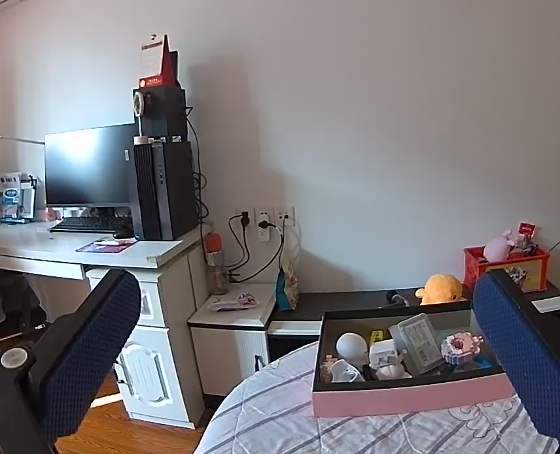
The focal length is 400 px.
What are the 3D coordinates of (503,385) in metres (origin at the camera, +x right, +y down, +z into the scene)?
(0.299, 0.234, 0.467)

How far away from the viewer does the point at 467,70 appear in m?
1.482

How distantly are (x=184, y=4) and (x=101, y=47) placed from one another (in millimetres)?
502

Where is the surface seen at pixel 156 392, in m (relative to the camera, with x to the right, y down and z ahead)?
(-0.472, 0.651, 1.412)

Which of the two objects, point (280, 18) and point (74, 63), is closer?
point (280, 18)

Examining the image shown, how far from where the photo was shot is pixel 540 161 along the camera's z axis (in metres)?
1.497

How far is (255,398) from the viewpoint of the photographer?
56.3 centimetres

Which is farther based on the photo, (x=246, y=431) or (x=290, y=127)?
(x=290, y=127)

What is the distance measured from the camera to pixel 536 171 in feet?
4.946

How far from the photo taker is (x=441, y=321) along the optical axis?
0.696 m

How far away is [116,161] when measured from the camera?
1.670 m

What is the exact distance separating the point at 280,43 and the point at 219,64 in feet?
0.945

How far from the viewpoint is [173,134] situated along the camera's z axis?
5.040 feet

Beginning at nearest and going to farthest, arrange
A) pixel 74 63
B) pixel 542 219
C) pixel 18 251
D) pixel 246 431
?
pixel 246 431
pixel 18 251
pixel 542 219
pixel 74 63

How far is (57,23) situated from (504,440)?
2.463 meters

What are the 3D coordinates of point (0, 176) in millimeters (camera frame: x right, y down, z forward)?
(-1696, -224, 1997)

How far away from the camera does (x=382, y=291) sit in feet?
5.522

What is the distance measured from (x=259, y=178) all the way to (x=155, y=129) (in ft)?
1.626

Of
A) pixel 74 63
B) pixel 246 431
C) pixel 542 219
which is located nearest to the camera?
pixel 246 431

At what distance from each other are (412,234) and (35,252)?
61.33 inches

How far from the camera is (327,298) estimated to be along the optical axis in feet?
5.582

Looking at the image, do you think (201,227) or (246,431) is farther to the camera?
(201,227)

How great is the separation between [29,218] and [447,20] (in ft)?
7.682
